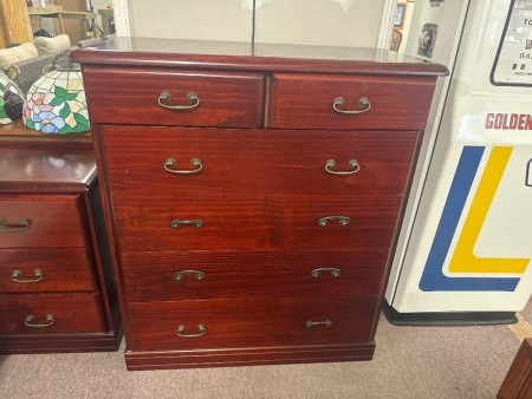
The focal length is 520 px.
In this image, the depth of the wooden chest of drawers near (253, 195) is roughly 161 cm.
Depth comparison of pixel (73, 129) and the large drawer near (257, 159): the farther is pixel (73, 129).
The direct distance between the large drawer near (257, 159) and the wooden chest of drawers near (253, 195) works out to 12 cm.
